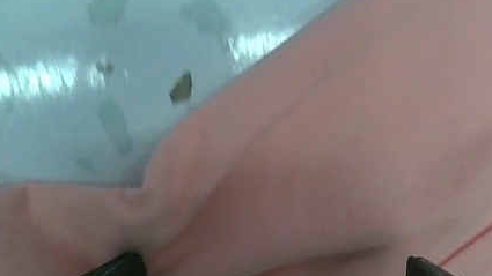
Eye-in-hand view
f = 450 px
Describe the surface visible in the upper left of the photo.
It is a smooth, shiny, pale bluish-grey surface with bright reflections and a few darker marks.
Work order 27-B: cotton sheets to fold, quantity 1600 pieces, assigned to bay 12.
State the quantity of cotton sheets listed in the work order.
The work order lists 1600 pieces.
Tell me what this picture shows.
A blurry close-up shows folded pink fabric with a red line near the lower right, lying over a glossy pale surface, with small dark gripper tips at the bottom edge.
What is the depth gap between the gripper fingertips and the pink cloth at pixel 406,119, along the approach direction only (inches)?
1.3 in
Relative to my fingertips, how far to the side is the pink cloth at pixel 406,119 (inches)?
1.7 in to the right
